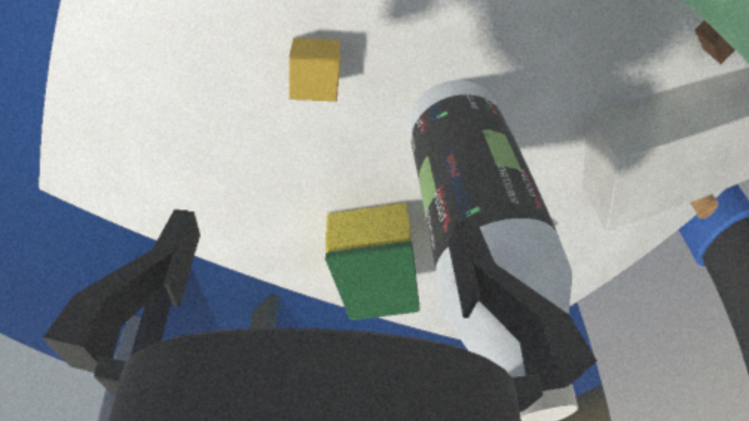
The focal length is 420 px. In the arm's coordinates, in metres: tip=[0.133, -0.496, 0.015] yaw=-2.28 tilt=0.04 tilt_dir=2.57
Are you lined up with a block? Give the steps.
Block: pixel (314, 69)
Spot straight below the gripper: (329, 74)
Offset right in the image: about -0.007 m
Offset up in the image: about 0.002 m
Image right, in the arm's axes = (cos(yaw), sin(yaw)) = (cos(-2.28), sin(-2.28)) = (-0.651, -0.759)
Image up, in the arm's axes = (-sin(yaw), cos(yaw)) = (0.759, -0.651)
Move = offset right * image right + offset up * image up = -0.007 * (-0.651, -0.759) + 0.002 * (0.759, -0.651) = (0.006, 0.004) m
Target = tip + move = (0.133, -0.496) + (0.006, 0.004) = (0.139, -0.492) m
Distance to move = sqrt(0.006^2 + 0.004^2) = 0.007 m
Lined up (within 0.02 m)? 0.007 < 0.02, so yes
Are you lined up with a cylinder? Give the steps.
Cylinder: pixel (705, 206)
Spot straight below the gripper: (329, 74)
Offset right in the image: about 0.317 m
Offset up in the image: about -0.081 m
Image right, in the arm's axes = (cos(yaw), sin(yaw)) = (cos(-2.28), sin(-2.28)) = (-0.651, -0.759)
Image up, in the arm's axes = (-sin(yaw), cos(yaw)) = (0.759, -0.651)
Move = offset right * image right + offset up * image up = 0.317 * (-0.651, -0.759) + (-0.081) * (0.759, -0.651) = (-0.268, -0.188) m
Target = tip + move = (0.133, -0.496) + (-0.268, -0.188) = (-0.135, -0.684) m
Distance to move = sqrt((-0.268)^2 + (-0.188)^2) = 0.327 m
Lined up (within 0.02 m)? 0.327 >= 0.02, so no
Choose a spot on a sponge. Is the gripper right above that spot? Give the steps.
Sponge: pixel (373, 261)
Spot straight below the gripper: (329, 74)
Offset right in the image: about 0.033 m
Offset up in the image: about -0.121 m
Image right, in the arm's axes = (cos(yaw), sin(yaw)) = (cos(-2.28), sin(-2.28)) = (-0.651, -0.759)
Image up, in the arm's axes = (-sin(yaw), cos(yaw)) = (0.759, -0.651)
Move = offset right * image right + offset up * image up = 0.033 * (-0.651, -0.759) + (-0.121) * (0.759, -0.651) = (-0.113, 0.054) m
Target = tip + move = (0.133, -0.496) + (-0.113, 0.054) = (0.020, -0.442) m
Distance to move = sqrt((-0.113)^2 + 0.054^2) = 0.125 m
Lined up (within 0.02 m)? 0.125 >= 0.02, so no
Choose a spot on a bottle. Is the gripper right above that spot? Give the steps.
Bottle: pixel (507, 211)
Spot straight below the gripper: (329, 74)
Offset right in the image: about 0.068 m
Offset up in the image: about -0.012 m
Image right, in the arm's axes = (cos(yaw), sin(yaw)) = (cos(-2.28), sin(-2.28)) = (-0.651, -0.759)
Image up, in the arm's axes = (-sin(yaw), cos(yaw)) = (0.759, -0.651)
Move = offset right * image right + offset up * image up = 0.068 * (-0.651, -0.759) + (-0.012) * (0.759, -0.651) = (-0.053, -0.044) m
Target = tip + move = (0.133, -0.496) + (-0.053, -0.044) = (0.080, -0.540) m
Distance to move = sqrt((-0.053)^2 + (-0.044)^2) = 0.069 m
Lined up (within 0.02 m)? 0.069 >= 0.02, so no
